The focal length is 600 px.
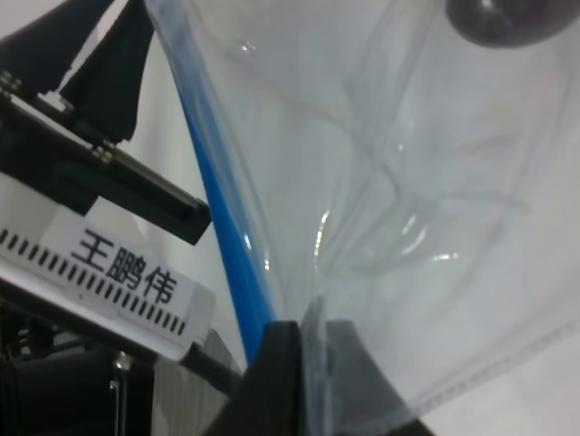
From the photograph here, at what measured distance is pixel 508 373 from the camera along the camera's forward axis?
233 mm

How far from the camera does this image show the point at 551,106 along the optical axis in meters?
0.203

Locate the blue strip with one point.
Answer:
(224, 221)

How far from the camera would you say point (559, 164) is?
20.2 cm

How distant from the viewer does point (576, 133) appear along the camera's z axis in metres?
0.196

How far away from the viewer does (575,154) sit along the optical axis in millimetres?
197

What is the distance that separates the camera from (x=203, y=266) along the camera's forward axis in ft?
1.680

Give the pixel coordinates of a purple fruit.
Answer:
(497, 6)

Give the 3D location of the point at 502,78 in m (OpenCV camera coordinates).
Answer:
(0.076, -0.050, 0.216)

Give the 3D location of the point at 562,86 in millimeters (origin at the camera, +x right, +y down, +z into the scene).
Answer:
(89, -43, 199)

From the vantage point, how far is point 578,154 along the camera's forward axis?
19.6cm

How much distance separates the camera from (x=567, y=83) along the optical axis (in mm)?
197
